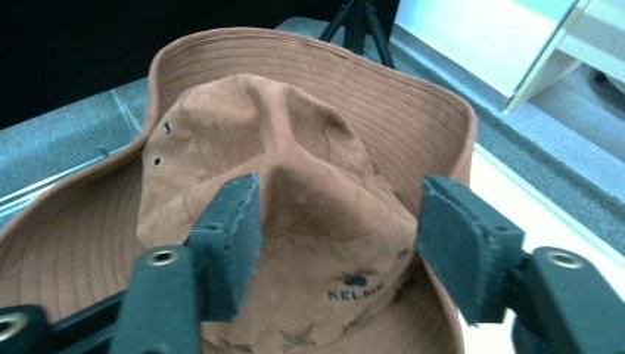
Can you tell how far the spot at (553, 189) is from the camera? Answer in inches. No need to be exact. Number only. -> 49
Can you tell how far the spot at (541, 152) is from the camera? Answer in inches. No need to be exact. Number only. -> 53
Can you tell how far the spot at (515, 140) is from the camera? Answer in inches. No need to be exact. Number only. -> 54
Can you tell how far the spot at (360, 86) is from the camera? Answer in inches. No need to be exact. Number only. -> 13
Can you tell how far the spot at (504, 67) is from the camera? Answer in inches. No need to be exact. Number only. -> 54
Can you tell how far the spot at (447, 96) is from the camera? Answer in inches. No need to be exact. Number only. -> 11
